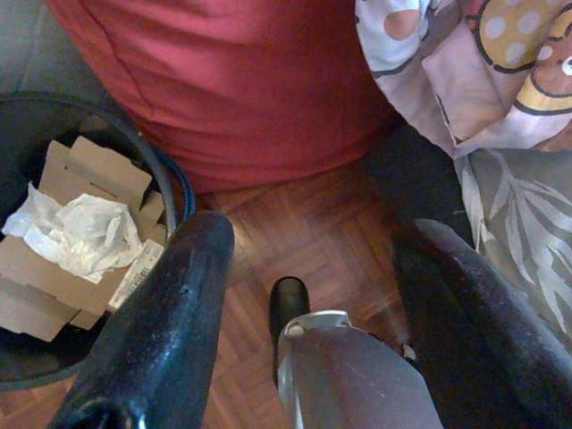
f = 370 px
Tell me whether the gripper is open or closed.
The gripper is open.
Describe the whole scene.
Two dark gripper fingers reach over a brown wooden floor, with a grey and black object between them at the bottom of the view. On the left is a black bin holding torn cardboard and crumpled white material, and a large red surface fills the top middle. On the right are a pale pink fabric with cartoon-like prints and a grey fabric with a leaf pattern.
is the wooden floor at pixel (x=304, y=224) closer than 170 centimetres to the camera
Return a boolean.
true
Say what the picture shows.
The picture shows a gripper's view down to a wooden floor, with a black bin of cardboard waste on the left, a red surface ahead and patterned fabrics on the right.
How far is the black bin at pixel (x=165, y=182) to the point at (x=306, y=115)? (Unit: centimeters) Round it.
18
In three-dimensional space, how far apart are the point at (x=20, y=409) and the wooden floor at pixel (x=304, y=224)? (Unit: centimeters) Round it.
58
